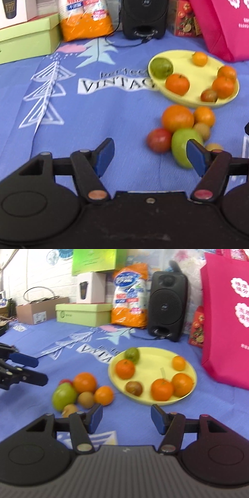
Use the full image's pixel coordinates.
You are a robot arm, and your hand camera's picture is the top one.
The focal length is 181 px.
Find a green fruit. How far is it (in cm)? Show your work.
Pixel: (162, 68)
Edges: (152, 76), (168, 60)
Span in the image = √((168 - 152)² + (76 - 60)²) = 23 px
Real span ≈ 4.3 cm
Distance = focal length × real span / span in the image = 181 × 4.3 / 23 = 33.8 cm
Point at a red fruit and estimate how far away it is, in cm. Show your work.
Pixel: (159, 140)
Edges: (157, 153), (160, 127)
Span in the image = √((160 - 157)² + (153 - 127)²) = 26 px
Real span ≈ 3.1 cm
Distance = focal length × real span / span in the image = 181 × 3.1 / 26 = 21.6 cm
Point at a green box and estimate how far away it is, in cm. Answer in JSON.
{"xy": [12, 45], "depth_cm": 34.3}
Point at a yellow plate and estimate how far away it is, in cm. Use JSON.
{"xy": [186, 57], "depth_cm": 41.1}
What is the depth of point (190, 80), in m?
0.346
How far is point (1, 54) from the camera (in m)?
0.341
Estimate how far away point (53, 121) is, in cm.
23.5
